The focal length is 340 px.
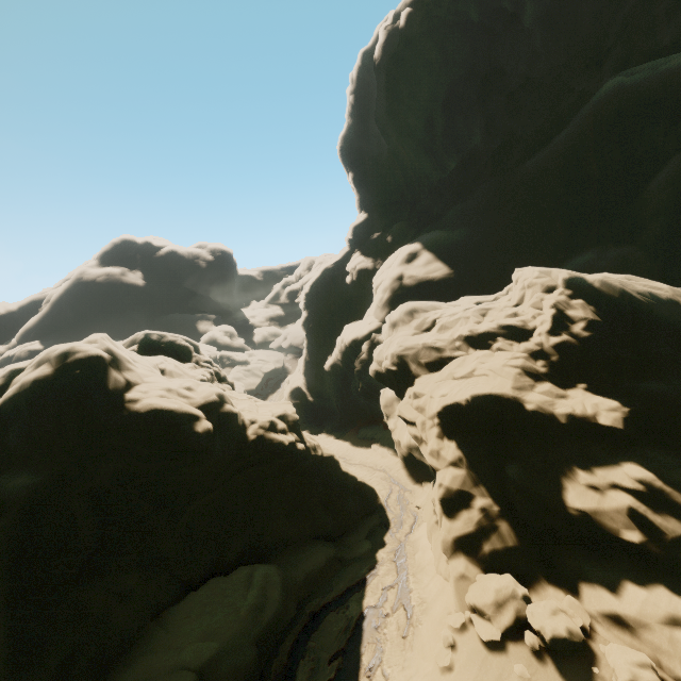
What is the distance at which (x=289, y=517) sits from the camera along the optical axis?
51.8 ft

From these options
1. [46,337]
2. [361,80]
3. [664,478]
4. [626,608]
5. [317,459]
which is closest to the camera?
[626,608]

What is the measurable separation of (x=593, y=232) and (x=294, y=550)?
2826 cm

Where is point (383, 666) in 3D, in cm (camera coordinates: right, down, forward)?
(129, 974, 1016)

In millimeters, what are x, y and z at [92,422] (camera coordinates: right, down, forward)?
(-7075, 2348, 9695)

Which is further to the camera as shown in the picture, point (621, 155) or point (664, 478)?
point (621, 155)

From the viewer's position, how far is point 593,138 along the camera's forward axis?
26.3m

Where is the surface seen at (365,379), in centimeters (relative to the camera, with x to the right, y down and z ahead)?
(229, 355, 3116)

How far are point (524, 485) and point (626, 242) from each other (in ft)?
66.8

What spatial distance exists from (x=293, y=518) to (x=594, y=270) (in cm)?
2287

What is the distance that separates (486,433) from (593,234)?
20.0 metres

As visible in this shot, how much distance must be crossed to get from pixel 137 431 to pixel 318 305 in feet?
112

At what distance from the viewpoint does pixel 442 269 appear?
28.4 meters

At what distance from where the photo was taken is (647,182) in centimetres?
2370

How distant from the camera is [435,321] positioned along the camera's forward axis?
19641 millimetres

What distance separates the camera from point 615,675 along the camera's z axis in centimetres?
787

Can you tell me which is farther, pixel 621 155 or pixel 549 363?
pixel 621 155

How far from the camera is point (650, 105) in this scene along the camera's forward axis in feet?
77.2

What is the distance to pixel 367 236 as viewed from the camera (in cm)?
4269

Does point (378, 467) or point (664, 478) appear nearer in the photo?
point (664, 478)

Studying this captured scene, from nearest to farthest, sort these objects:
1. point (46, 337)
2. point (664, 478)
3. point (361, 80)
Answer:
point (664, 478)
point (361, 80)
point (46, 337)

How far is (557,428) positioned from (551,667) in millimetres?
6769

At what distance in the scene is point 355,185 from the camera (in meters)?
43.5
